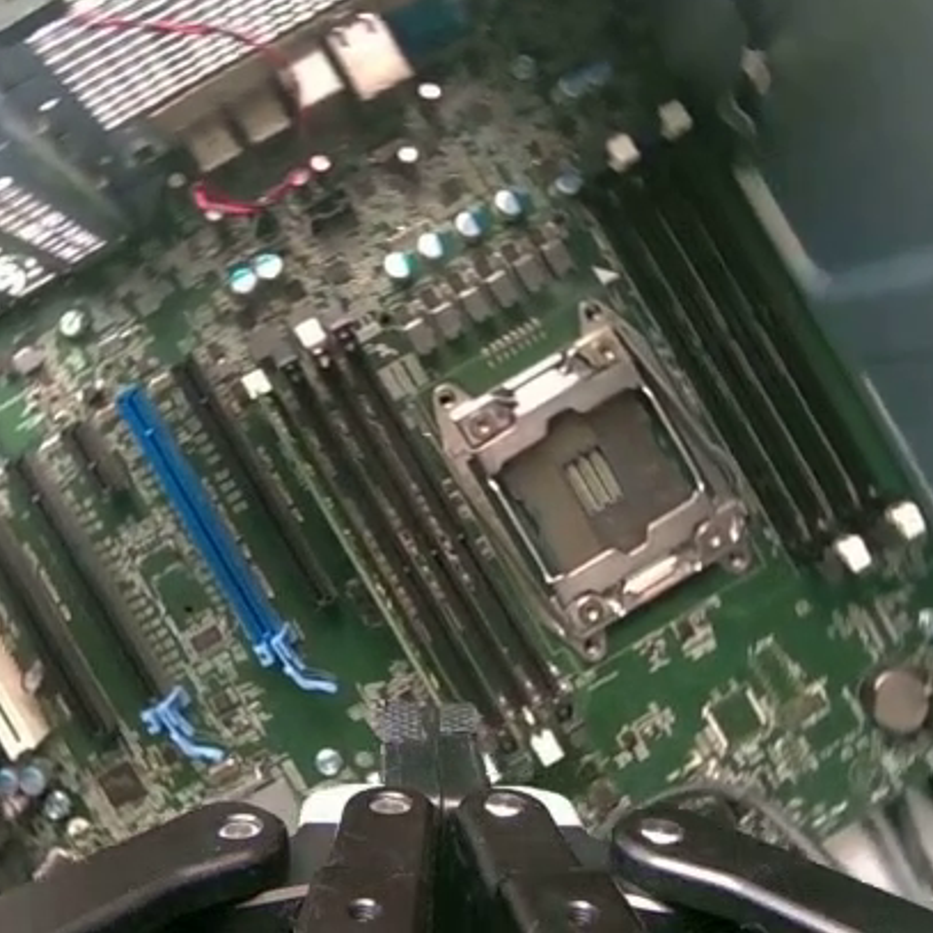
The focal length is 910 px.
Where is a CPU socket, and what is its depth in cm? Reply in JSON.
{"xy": [592, 457], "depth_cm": 29.7}
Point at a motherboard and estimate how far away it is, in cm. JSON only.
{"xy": [484, 420], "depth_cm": 29.1}
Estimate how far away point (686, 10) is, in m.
0.271
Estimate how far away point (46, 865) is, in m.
0.287
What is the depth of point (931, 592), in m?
0.301
